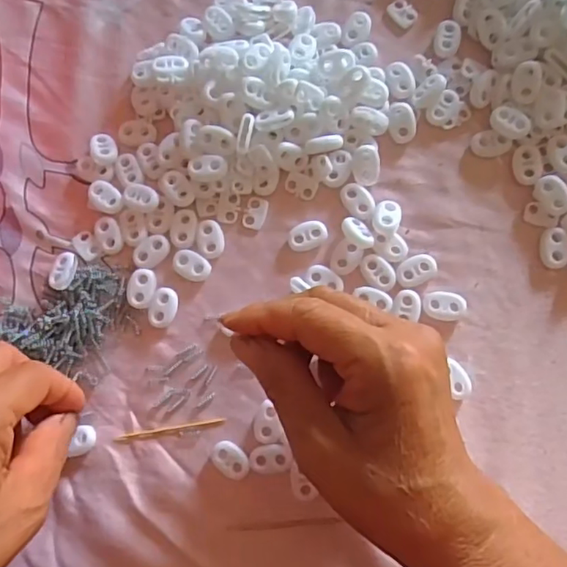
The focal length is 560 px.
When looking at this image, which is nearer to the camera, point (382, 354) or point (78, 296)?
point (382, 354)

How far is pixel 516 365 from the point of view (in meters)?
0.298

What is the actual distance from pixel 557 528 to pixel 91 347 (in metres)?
0.265

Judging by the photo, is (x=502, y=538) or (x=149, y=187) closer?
(x=502, y=538)

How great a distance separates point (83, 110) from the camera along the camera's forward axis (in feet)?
1.108

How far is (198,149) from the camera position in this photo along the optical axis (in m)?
0.314

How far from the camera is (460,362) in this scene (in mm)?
299

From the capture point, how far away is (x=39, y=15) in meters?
0.350

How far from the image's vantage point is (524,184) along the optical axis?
1.014 ft

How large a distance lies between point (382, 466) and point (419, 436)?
0.059ft

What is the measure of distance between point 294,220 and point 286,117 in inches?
2.24

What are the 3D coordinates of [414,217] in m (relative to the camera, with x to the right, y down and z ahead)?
(0.074, -0.037, 0.315)

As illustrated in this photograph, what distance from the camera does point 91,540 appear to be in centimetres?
29.7

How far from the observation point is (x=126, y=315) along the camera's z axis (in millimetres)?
316

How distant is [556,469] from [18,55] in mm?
392

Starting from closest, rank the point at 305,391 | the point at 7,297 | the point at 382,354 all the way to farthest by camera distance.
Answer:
the point at 382,354 → the point at 305,391 → the point at 7,297

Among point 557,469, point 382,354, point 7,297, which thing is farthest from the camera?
point 7,297

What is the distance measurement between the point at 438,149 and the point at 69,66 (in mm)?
227

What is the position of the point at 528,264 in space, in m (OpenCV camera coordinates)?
(0.134, -0.011, 0.306)

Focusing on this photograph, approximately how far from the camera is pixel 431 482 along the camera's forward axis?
21.2 cm

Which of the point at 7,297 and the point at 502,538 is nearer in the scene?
the point at 502,538

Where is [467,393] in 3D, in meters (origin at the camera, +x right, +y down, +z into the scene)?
(0.097, 0.058, 0.295)

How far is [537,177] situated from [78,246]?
261 mm
